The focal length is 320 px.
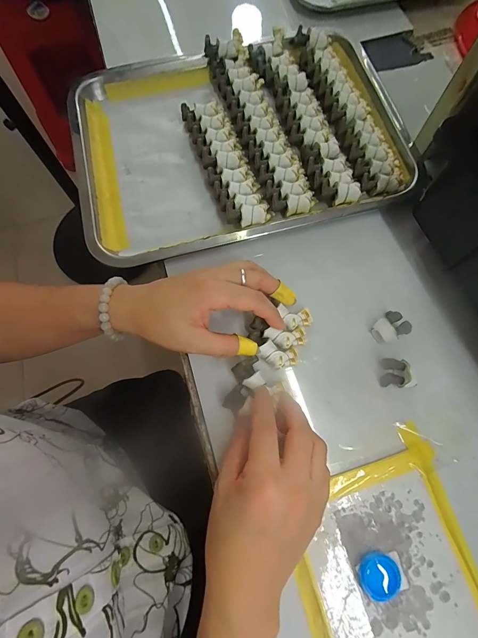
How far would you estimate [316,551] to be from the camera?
0.801 ft

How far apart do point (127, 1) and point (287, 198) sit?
103.7 cm

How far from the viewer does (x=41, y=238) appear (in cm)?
138.1

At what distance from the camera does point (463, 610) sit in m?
0.23

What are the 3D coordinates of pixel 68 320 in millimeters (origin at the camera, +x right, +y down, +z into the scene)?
(-141, 2, 262)

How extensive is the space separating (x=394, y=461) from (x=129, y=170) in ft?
1.27

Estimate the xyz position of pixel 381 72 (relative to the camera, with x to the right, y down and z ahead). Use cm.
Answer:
(17.4, -30.1, 38.5)

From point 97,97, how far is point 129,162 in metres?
0.10

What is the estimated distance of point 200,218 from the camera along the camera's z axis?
329 millimetres

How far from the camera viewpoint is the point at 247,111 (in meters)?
0.35

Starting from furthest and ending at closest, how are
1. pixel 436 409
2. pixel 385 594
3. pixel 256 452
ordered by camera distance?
pixel 436 409 > pixel 385 594 > pixel 256 452

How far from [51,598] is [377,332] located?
0.29 meters

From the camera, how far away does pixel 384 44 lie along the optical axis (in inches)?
16.40

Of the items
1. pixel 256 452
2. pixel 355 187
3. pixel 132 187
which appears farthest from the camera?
pixel 132 187

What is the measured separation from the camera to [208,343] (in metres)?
0.25

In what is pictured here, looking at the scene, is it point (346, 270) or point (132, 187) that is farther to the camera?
point (132, 187)

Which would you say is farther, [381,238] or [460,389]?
[381,238]

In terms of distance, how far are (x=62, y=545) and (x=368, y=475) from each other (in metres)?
0.22

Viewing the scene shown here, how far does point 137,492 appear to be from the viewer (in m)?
0.28

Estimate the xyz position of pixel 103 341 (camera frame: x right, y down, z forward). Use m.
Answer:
(-0.357, 0.058, 0.832)

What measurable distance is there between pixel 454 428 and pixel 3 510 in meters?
0.33

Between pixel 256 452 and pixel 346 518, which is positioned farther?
pixel 346 518

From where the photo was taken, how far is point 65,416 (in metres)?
0.36
